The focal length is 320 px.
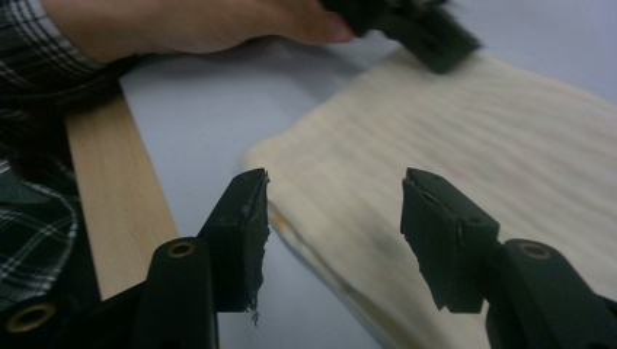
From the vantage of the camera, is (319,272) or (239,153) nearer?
(319,272)

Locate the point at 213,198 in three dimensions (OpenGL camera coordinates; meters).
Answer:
(-0.047, -0.012, -0.156)

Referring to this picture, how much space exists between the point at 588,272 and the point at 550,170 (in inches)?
1.76

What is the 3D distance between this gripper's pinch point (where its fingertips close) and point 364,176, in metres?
0.043

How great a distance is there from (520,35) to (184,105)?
20.5 cm

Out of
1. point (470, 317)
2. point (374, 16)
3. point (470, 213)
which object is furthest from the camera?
point (374, 16)

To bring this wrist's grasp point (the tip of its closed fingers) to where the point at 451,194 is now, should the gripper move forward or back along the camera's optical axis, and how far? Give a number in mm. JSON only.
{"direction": "back", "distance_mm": 29}

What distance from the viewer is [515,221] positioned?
0.130m

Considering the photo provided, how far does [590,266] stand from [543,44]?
129 mm

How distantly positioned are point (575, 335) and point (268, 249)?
0.109 metres

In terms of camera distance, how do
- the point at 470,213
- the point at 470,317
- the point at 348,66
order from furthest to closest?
the point at 348,66
the point at 470,317
the point at 470,213

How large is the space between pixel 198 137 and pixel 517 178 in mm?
161

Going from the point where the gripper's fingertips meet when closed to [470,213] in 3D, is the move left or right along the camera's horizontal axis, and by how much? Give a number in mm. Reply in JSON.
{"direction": "right", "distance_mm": 29}

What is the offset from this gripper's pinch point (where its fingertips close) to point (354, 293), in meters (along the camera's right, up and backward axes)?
(0.010, -0.041, -0.013)

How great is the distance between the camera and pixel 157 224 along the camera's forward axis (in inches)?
6.22

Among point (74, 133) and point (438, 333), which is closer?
point (438, 333)

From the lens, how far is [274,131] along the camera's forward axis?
0.172 meters

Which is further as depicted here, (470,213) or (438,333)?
(438,333)

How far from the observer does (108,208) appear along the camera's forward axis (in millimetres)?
168

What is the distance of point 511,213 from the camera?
133 mm

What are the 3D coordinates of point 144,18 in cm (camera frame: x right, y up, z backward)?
(-9.0, 8.6, -17.3)

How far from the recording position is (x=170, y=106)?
0.193 metres

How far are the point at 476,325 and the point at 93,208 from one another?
0.187 meters

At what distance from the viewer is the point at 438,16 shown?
0.162 m

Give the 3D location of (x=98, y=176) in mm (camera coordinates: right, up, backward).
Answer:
(-121, -1, -181)

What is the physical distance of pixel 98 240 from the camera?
0.519 feet

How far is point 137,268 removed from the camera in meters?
0.149
